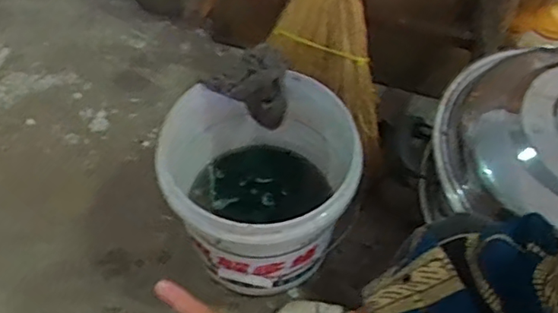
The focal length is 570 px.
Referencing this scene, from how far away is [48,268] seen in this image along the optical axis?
878 mm

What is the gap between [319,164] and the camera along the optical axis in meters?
0.933

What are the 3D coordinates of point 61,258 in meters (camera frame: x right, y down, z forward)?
(-0.352, 0.165, 0.925)

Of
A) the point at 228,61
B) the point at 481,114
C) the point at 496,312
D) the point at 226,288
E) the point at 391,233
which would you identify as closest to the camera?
the point at 496,312

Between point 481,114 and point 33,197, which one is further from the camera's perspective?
point 33,197

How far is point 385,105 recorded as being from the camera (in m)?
1.152

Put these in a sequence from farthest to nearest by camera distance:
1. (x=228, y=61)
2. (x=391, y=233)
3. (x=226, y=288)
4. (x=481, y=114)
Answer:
(x=228, y=61) > (x=391, y=233) > (x=226, y=288) > (x=481, y=114)

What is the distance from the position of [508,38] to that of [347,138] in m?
0.427

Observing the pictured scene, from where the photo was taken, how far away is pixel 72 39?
116.8 centimetres

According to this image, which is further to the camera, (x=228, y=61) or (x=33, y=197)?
(x=228, y=61)

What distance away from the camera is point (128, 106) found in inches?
43.99

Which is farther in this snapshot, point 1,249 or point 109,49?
point 109,49

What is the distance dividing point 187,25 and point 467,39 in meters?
0.581

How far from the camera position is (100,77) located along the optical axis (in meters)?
1.155

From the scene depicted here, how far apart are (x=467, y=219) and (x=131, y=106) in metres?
0.790

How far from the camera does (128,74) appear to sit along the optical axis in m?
1.145

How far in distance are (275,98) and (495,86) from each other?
29.0 cm

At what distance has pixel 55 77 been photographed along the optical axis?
3.665 feet

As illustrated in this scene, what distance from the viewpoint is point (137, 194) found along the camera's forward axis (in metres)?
0.960

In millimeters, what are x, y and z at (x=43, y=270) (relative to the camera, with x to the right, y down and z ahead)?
(-361, 174, 877)

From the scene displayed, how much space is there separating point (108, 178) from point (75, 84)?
0.812 ft

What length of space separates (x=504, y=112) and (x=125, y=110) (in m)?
0.693

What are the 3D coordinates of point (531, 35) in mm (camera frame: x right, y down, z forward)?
(496, -239, 1126)
